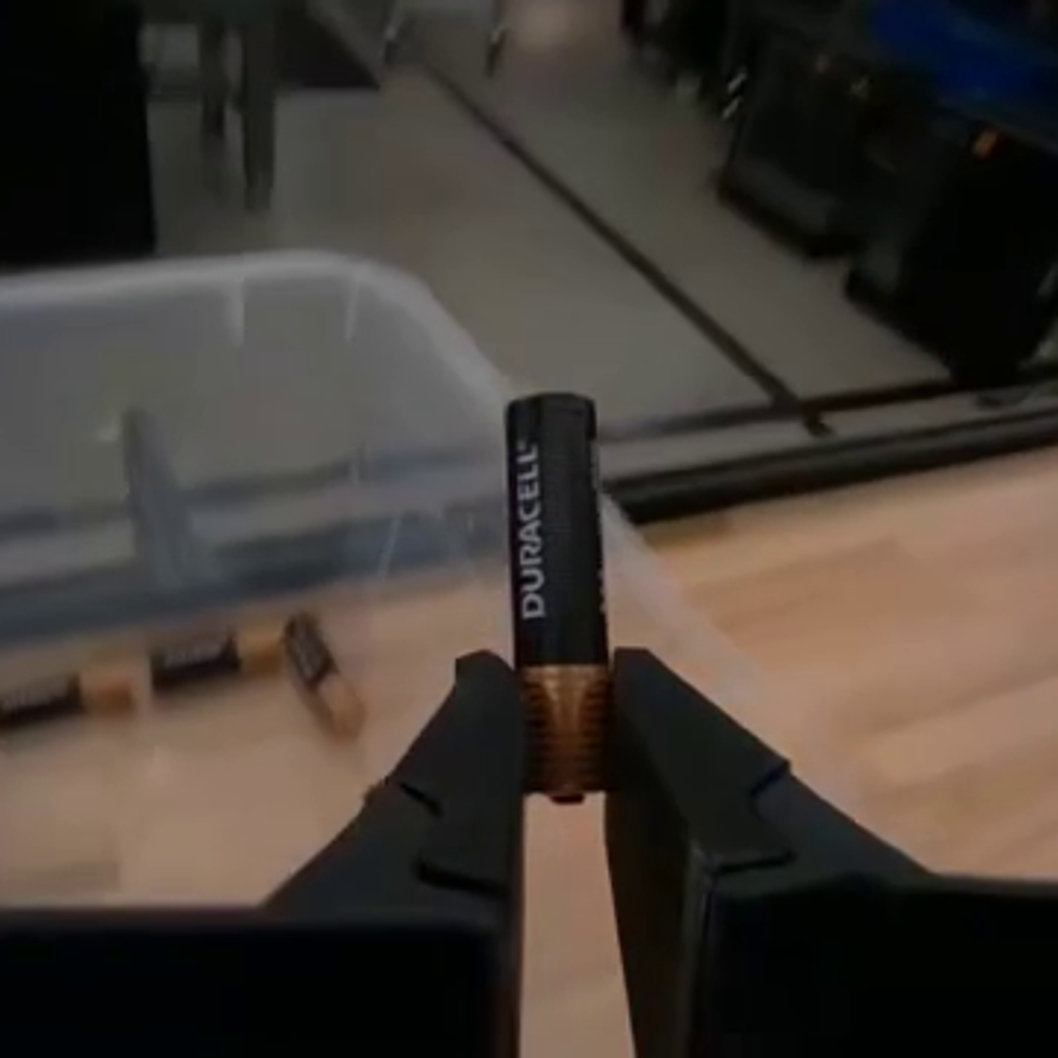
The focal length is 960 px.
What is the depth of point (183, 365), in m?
0.287
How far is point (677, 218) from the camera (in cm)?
288.1
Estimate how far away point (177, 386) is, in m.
0.291
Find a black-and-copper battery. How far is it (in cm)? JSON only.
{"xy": [553, 577], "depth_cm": 10.0}
